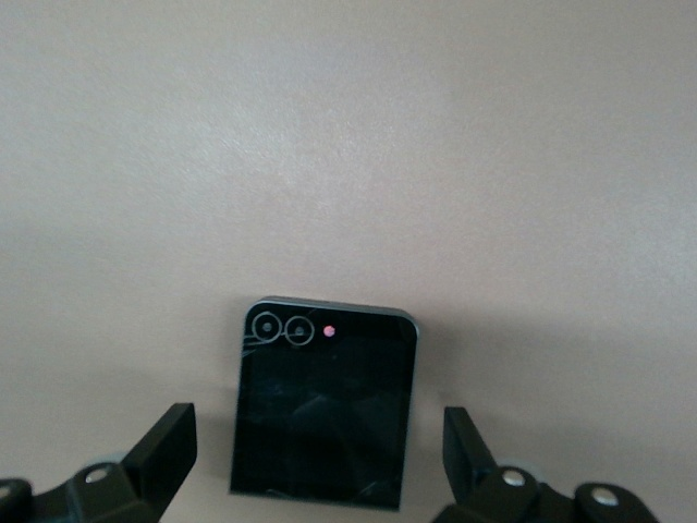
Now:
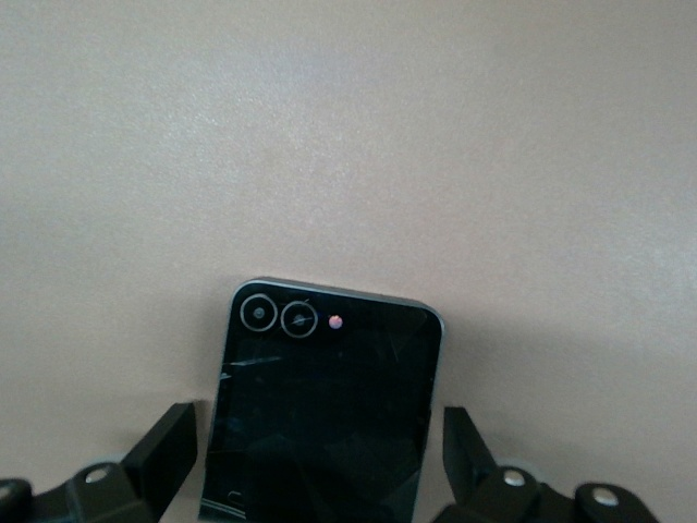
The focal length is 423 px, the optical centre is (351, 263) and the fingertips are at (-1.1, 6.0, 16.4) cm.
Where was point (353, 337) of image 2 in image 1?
[344, 342]
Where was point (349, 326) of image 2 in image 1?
[340, 334]
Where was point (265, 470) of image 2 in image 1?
[282, 452]
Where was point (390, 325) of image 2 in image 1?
[374, 331]
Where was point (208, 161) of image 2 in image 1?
[220, 204]
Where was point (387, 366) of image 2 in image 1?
[372, 366]
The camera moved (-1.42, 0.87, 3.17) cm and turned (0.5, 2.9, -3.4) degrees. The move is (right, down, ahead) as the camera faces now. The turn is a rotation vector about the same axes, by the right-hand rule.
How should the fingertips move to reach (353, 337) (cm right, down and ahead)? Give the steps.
Same point in image 1: (344, 342)
Lens distortion: small
Corrected for the turn = (344, 342) rotated by (-0.5, -2.9, 3.4) degrees = (318, 345)
Disparity in x = 318 − 353 = -35 px
Pixels from centre = 318 − 351 = -33 px
Depth = (focal length × move right − pixels from centre × move ahead) ÷ disparity = (423 × (-1.42) − (-33) × 3.17) ÷ (-35) = (-600.66 − (-104.61)) ÷ (-35) = -496.05 ÷ (-35) = 14.2 cm
Right of the camera = (x − centre x) × depth ÷ focal length = (353 − 351) × 14.2 ÷ 423 = 0.1 cm
Down from the camera = (y − centre y) × depth ÷ focal length = (337 − 263) × 14.2 ÷ 423 = 2.5 cm
From the fingertips = (right, down, depth) − fingertips = (0.1, 2.5, 14.2) − (-1.1, 6.0, 16.4) = (1.2, -3.5, -2.2) cm
If I closed now, would that point be between the fingertips? no
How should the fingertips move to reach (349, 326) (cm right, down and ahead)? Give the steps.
Same point in image 1: (340, 334)
Lens distortion: small
Corrected for the turn = (340, 334) rotated by (-0.5, -2.9, 3.4) degrees = (314, 337)
Disparity in x = 314 − 349 = -35 px
Pixels from centre = 314 − 351 = -37 px
Depth = (focal length × move right − pixels from centre × move ahead) ÷ disparity = (423 × (-1.42) − (-37) × 3.17) ÷ (-35) = (-600.66 − (-117.29)) ÷ (-35) = -483.37 ÷ (-35) = 13.8 cm
Right of the camera = (x − centre x) × depth ÷ focal length = (349 − 351) × 13.8 ÷ 423 = -0.1 cm
Down from the camera = (y − centre y) × depth ÷ focal length = (326 − 263) × 13.8 ÷ 423 = 2.1 cm
From the fingertips = (right, down, depth) − fingertips = (-0.1, 2.1, 13.8) − (-1.1, 6.0, 16.4) = (1.0, -3.9, -2.6) cm
If I closed now, would that point be between the fingertips? no
